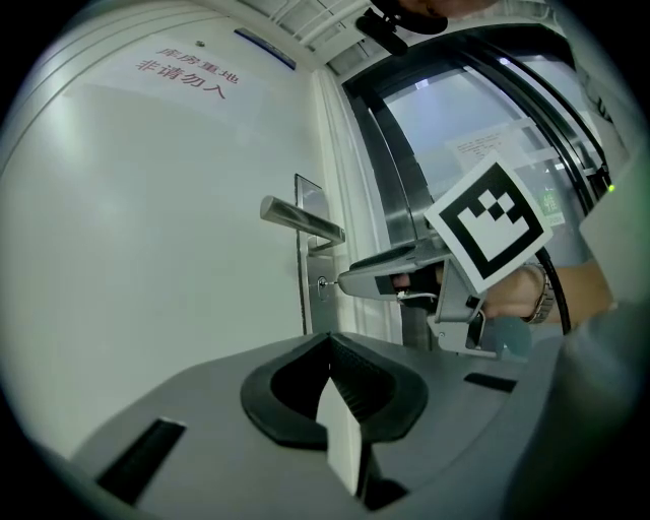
[INFO] closest between the point at column 362, row 207 and the point at column 402, row 202: point at column 362, row 207
[INFO] lens-to-point at column 185, row 287 distance (m): 0.113
[INFO] depth offset the point at column 368, row 240 relative to the point at column 269, row 259 (m): 0.132
[INFO] closer: the point at column 363, row 281 or the point at column 455, row 176: point at column 363, row 281
